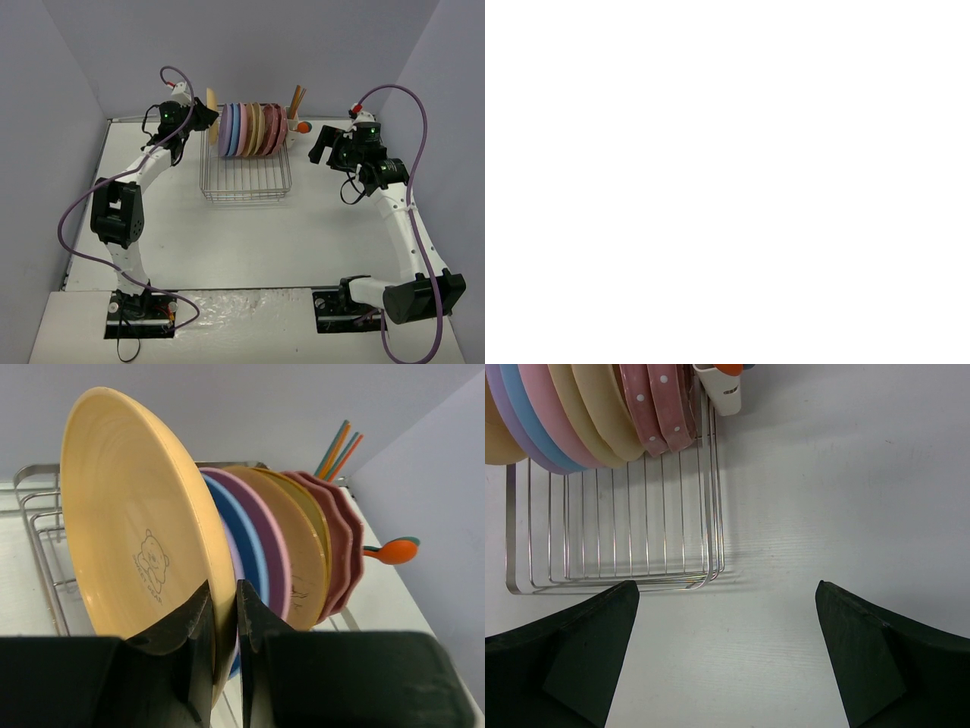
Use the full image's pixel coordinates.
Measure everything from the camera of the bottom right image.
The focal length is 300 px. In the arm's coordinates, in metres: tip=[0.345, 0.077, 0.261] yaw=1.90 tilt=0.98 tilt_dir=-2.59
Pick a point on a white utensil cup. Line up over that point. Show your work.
White utensil cup: pixel (722, 391)
Spot straight below the gripper: (790, 576)
Gap right in the picture: about -0.057 m
Gap up in the picture: about 0.205 m
Picture right, in the arm's axes = (cos(yaw), sin(yaw)) = (cos(1.90), sin(1.90)) = (-0.323, 0.946)
Picture up, in the arm's axes = (-sin(yaw), cos(yaw)) = (-0.946, -0.323)
Move = gap right * picture right + gap up * picture up = -0.057 * (-0.323, 0.946) + 0.205 * (-0.946, -0.323) = (-0.176, -0.120) m
Goal = tip + move = (0.345, 0.077) + (-0.176, -0.120) = (0.169, -0.043) m
Distance to move = sqrt((-0.176)^2 + (-0.120)^2) = 0.213 m
Lined up before the move (within 0.02 m)? 0.213 >= 0.02, so no
